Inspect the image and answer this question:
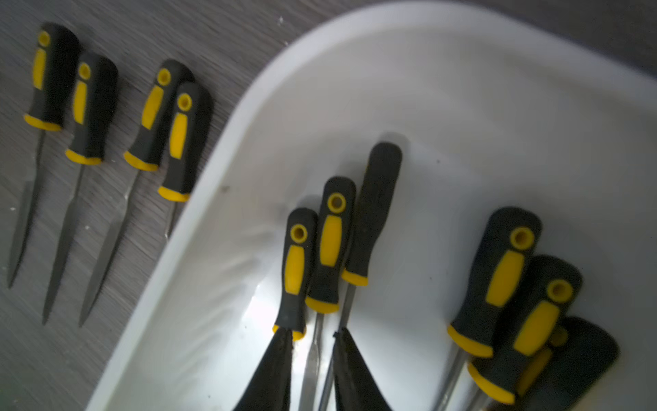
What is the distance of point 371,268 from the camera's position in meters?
0.115

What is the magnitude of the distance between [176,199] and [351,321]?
11.6 centimetres

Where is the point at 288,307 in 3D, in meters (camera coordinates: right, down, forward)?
(-0.013, 0.044, 0.108)

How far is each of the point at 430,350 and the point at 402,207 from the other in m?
0.065

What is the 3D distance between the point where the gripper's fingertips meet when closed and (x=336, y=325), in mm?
25

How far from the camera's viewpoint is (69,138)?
0.520ft

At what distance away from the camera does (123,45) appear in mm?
147

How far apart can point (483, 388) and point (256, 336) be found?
0.107 metres

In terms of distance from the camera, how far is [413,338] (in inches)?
4.37

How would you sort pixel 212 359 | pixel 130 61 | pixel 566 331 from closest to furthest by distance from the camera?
1. pixel 566 331
2. pixel 212 359
3. pixel 130 61

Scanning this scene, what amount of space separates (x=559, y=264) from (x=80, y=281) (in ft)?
0.887

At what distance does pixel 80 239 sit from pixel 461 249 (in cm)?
23.6

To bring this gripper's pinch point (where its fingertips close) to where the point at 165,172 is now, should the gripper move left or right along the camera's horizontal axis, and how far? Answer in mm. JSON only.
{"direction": "left", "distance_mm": 94}

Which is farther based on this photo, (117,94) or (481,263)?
(117,94)

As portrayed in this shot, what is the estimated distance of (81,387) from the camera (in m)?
0.161

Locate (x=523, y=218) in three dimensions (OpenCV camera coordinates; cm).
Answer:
(8.2, 0.4, 9.1)

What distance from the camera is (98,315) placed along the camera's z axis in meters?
0.157

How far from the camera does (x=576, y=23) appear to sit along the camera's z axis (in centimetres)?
9.6

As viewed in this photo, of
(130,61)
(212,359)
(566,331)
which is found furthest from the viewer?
(130,61)

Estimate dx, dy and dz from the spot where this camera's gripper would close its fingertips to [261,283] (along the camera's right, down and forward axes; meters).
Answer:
(-0.029, -0.013, 0.027)

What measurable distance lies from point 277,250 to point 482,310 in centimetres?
9.5

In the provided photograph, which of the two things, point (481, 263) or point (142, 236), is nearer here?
point (481, 263)

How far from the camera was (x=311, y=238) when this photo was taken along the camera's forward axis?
0.107m

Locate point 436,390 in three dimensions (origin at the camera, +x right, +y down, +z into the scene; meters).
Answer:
(0.058, 0.081, 0.110)

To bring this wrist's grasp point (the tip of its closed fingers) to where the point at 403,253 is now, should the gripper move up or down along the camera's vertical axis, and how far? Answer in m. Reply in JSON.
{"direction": "up", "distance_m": 0.030}

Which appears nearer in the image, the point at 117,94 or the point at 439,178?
the point at 439,178

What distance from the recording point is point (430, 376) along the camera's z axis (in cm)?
11.0
